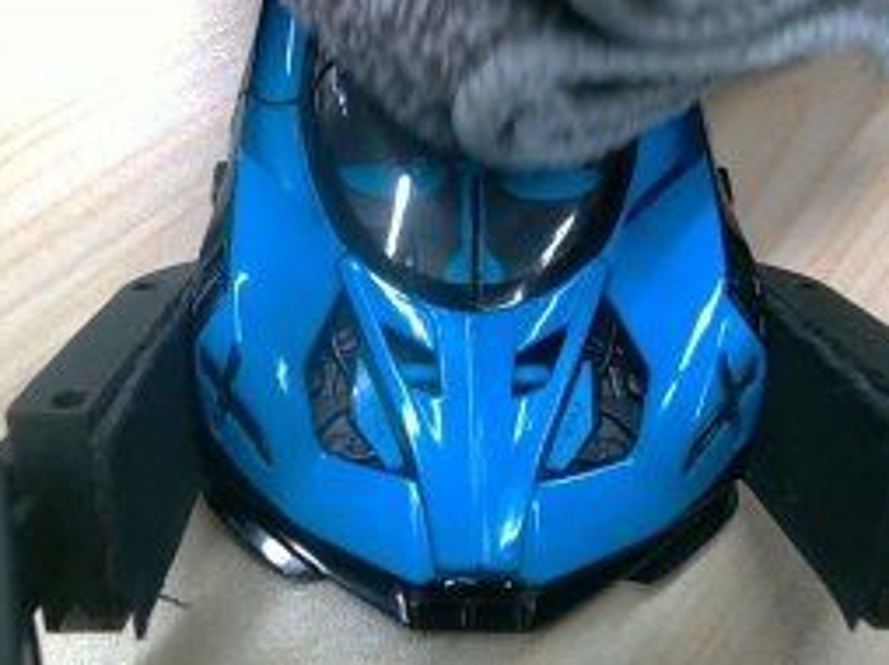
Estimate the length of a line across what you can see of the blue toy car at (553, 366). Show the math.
Physical size ≈ 6.1 cm
Opposite edges: (202, 275), (753, 419)
Apparent size = √((753 − 202)² + (419 − 275)²) = 570 px
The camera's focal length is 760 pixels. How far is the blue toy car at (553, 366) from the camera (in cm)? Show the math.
Distance = focal length × physical size ÷ apparent size = 760 × 6.1 ÷ 570 = 8.1 cm
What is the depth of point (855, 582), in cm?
7.0
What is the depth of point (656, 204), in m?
0.084
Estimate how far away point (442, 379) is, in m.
0.077
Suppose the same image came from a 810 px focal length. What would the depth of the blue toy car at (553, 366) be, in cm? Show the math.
Distance = focal length × physical size ÷ apparent size = 810 × 6.1 ÷ 570 = 8.7 cm
